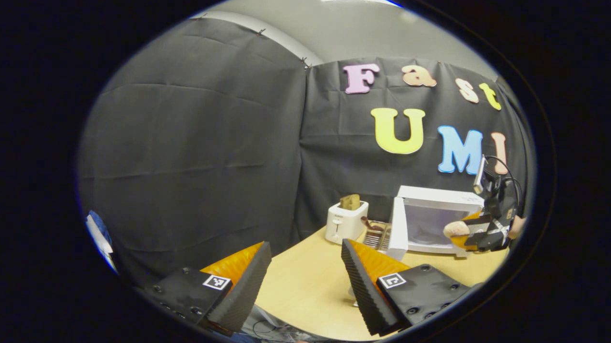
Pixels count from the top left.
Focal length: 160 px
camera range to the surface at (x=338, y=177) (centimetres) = 98.6
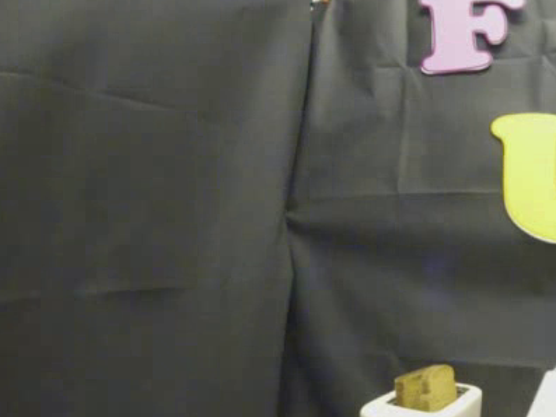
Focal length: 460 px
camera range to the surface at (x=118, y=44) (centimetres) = 79.2
